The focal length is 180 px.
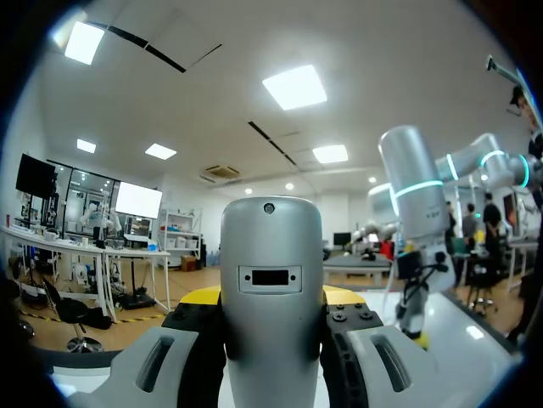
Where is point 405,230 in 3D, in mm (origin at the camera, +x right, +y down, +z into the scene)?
(208, 33, 231)

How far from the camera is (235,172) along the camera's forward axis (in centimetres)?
442.1

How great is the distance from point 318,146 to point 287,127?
0.808 m

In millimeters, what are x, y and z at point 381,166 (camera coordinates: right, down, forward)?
(2425, -1013, 3536)

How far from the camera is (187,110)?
2077mm

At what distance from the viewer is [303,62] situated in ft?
4.577

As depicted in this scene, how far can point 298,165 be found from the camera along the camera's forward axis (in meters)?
3.960

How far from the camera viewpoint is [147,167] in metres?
3.816

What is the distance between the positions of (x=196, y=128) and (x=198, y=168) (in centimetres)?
172.7

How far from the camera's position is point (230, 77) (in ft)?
5.281

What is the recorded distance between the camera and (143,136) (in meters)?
2.500

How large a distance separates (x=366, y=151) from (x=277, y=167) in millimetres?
2029

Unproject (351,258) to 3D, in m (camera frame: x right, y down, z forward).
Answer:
(0.917, 0.585, 1.984)

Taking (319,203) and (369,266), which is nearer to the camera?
(369,266)

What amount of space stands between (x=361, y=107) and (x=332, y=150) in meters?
1.258

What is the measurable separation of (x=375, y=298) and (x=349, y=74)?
211.3 centimetres

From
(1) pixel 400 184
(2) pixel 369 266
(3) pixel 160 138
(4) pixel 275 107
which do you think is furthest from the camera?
(3) pixel 160 138

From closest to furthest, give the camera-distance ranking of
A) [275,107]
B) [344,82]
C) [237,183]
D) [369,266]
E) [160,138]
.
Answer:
[369,266], [344,82], [275,107], [160,138], [237,183]

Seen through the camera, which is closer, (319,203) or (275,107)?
(275,107)

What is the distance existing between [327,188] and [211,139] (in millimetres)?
3447

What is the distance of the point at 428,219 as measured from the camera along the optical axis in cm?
19.4

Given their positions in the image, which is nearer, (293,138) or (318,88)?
(318,88)

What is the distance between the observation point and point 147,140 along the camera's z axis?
2.645 m
